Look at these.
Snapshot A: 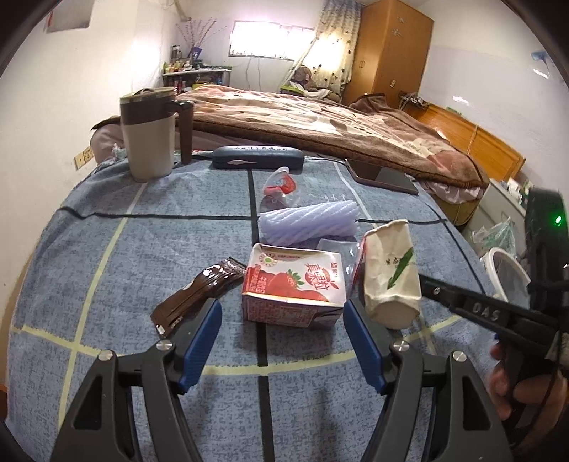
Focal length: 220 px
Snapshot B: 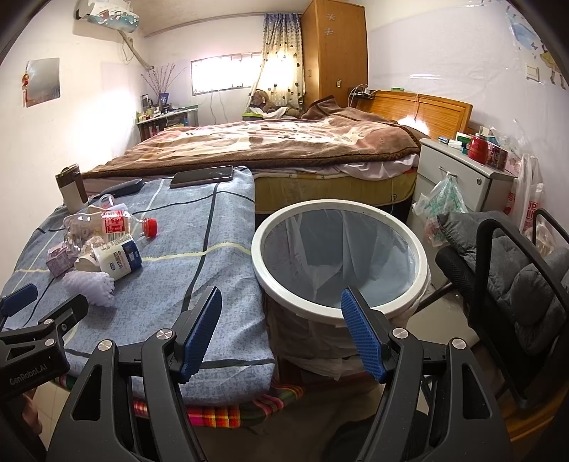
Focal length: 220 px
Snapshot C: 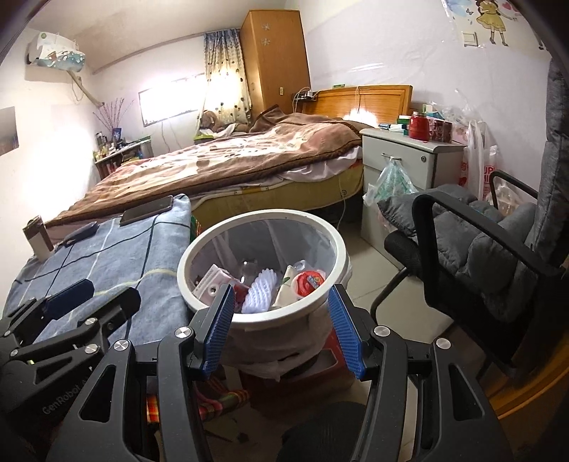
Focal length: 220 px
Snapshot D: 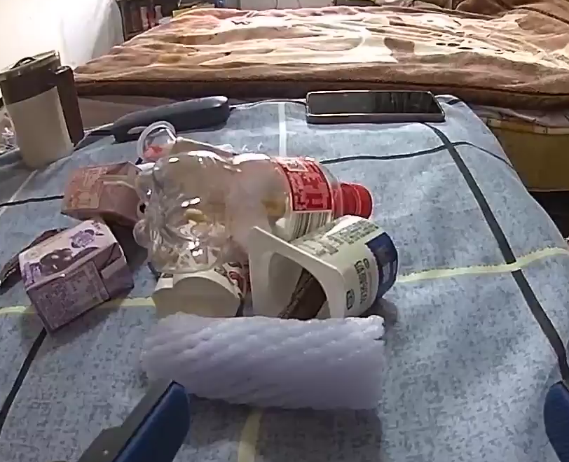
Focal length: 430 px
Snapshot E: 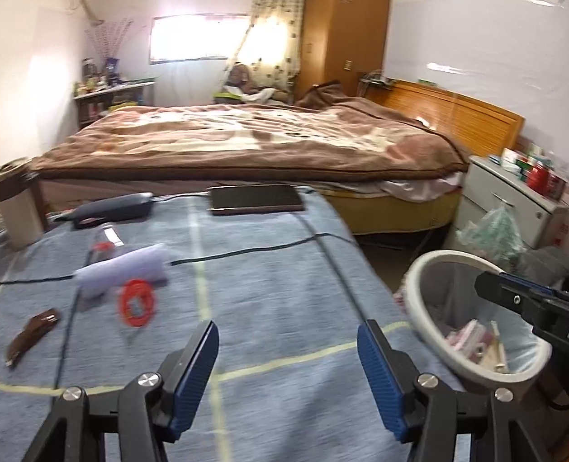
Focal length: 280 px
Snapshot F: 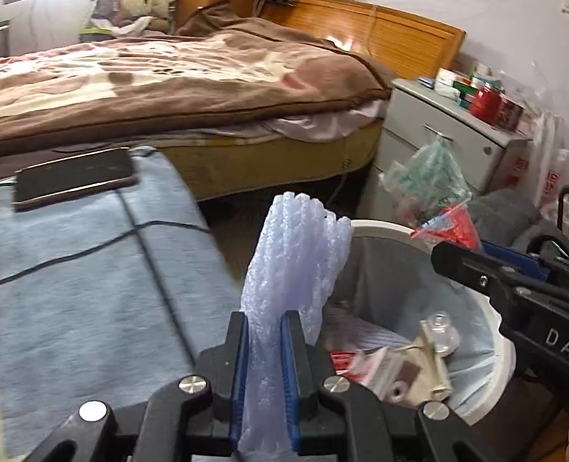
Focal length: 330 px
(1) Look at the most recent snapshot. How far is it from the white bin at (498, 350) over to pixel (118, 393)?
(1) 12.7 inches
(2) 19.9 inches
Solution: 1
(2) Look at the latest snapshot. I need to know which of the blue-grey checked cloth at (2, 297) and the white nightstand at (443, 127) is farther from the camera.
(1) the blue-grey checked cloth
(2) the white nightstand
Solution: 2
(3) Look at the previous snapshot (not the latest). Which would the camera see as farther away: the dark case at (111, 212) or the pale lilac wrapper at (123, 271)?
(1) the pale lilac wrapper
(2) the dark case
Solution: 2
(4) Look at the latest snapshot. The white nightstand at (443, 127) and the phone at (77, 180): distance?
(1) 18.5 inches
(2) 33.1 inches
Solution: 2
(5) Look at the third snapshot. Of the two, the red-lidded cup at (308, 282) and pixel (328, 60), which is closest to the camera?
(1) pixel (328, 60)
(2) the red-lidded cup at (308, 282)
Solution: 2
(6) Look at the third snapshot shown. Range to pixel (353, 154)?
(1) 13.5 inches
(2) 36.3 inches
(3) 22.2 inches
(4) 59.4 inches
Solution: 2
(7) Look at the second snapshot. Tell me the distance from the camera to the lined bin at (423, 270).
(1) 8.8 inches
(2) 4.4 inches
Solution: 1
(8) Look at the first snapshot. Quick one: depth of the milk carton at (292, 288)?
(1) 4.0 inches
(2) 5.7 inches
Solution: 2
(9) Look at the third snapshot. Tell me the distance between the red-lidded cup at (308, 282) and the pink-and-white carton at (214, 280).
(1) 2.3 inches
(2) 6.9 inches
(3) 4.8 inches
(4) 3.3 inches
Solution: 3
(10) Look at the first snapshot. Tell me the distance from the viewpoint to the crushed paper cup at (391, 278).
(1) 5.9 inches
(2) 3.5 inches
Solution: 1
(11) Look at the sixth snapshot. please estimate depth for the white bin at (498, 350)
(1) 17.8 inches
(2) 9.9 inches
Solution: 2
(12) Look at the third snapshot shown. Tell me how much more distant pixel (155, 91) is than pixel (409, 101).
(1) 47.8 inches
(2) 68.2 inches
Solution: 1
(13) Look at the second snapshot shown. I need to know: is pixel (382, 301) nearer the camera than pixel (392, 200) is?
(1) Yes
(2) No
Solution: 1
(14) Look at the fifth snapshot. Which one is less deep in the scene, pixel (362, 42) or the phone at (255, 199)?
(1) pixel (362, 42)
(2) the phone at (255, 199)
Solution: 2
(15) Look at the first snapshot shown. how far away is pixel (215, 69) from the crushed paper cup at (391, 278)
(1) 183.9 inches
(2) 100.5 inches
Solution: 2
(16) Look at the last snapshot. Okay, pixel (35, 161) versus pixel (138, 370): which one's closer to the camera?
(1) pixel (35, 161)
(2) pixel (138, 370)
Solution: 2
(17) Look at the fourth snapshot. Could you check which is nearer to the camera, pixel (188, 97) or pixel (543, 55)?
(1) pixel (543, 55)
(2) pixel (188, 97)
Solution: 2
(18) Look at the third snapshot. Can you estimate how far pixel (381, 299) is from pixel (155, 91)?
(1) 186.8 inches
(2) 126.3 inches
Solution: 2
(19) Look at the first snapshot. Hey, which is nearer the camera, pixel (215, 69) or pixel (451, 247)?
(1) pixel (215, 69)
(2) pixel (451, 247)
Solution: 2
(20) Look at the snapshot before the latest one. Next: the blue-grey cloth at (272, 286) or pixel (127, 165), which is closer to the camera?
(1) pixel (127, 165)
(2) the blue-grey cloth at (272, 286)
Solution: 2
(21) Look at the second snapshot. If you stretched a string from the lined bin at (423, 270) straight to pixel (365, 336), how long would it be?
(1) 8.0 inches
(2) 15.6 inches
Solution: 1
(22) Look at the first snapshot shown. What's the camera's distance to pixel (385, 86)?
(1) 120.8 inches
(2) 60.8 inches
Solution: 2
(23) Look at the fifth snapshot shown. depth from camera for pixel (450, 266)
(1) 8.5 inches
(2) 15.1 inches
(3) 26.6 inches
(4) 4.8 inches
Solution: 2
